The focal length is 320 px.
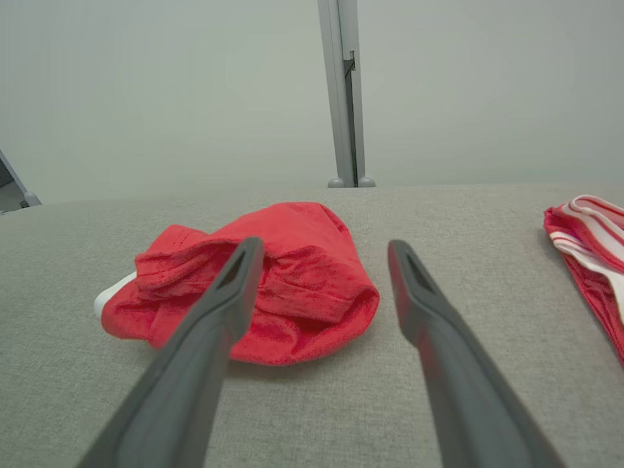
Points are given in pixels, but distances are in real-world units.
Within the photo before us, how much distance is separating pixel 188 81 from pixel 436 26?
1.656ft

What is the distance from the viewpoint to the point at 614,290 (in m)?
0.192

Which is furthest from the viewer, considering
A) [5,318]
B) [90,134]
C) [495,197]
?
[90,134]

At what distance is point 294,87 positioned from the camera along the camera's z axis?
64.0 centimetres

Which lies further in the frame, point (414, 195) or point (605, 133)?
point (605, 133)

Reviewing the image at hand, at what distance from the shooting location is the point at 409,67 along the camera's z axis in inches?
22.63

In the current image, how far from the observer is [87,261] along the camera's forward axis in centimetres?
35.6

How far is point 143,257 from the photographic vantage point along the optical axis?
19.1 cm

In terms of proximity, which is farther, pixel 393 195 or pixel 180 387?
pixel 393 195

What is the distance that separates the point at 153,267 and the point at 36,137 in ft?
3.244

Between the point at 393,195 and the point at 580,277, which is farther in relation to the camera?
the point at 393,195

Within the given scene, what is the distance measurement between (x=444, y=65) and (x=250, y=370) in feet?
1.962

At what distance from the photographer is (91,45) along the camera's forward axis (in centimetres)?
69.3

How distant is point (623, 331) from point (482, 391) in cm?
20.5

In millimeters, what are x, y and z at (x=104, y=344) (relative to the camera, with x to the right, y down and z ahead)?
(-160, 85, 250)

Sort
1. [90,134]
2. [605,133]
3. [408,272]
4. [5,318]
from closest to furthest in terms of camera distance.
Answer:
[408,272]
[5,318]
[605,133]
[90,134]

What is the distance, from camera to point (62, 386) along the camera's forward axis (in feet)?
0.744

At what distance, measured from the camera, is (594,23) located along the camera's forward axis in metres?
0.468

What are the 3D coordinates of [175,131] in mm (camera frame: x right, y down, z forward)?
(-322, -242, 760)

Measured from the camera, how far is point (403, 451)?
0.527 ft

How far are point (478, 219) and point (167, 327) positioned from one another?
0.296 meters

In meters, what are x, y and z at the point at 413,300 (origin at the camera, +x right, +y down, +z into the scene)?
(0.026, 0.017, 0.081)

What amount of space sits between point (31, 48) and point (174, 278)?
910mm
